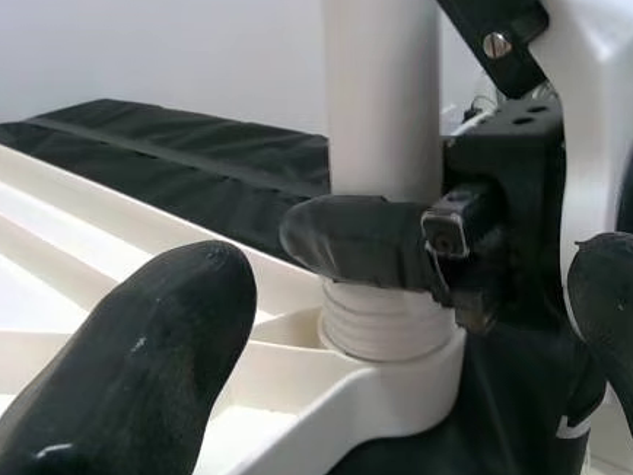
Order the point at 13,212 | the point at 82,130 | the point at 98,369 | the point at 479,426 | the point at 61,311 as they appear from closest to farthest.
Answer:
the point at 98,369, the point at 479,426, the point at 61,311, the point at 13,212, the point at 82,130

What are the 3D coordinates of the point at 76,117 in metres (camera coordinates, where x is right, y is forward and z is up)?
(-0.221, 0.565, 0.111)

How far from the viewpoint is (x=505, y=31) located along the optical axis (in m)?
0.12

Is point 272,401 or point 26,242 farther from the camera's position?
point 26,242

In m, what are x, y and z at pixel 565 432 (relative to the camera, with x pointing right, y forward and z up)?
(0.085, 0.199, -0.067)

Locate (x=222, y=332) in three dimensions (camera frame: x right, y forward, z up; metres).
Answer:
(-0.014, 0.088, -0.014)

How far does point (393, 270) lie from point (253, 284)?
76 mm

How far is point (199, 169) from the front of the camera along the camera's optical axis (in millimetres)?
431

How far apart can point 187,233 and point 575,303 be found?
0.22 meters

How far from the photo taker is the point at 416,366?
19.6cm

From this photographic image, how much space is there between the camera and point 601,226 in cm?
12.4

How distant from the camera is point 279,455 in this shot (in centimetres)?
17.1

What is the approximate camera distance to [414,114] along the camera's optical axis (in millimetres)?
171

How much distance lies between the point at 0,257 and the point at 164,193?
0.10 metres

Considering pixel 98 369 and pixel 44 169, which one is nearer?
pixel 98 369

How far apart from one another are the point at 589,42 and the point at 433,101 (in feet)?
0.20

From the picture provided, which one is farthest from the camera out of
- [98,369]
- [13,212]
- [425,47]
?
[13,212]

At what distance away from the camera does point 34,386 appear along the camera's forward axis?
65mm

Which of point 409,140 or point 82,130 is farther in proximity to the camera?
point 82,130

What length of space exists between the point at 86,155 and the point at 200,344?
0.42 meters

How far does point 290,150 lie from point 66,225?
0.18m

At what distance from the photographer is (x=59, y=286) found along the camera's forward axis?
0.29m

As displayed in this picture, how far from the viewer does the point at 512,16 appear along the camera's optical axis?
0.12 meters
